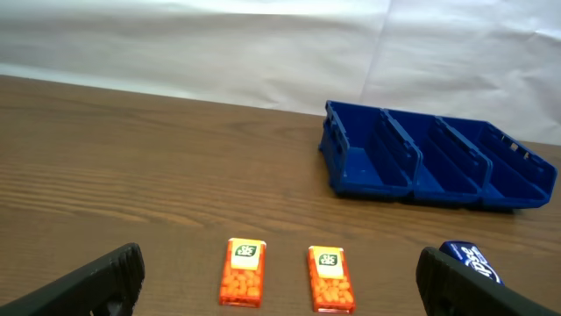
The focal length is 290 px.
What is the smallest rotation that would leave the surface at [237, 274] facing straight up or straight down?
7 deg

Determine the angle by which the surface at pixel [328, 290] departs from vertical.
84 deg

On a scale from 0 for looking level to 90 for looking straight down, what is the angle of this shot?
33 deg

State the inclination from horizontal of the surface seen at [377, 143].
87 deg

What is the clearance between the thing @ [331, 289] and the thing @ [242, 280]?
4.2 centimeters

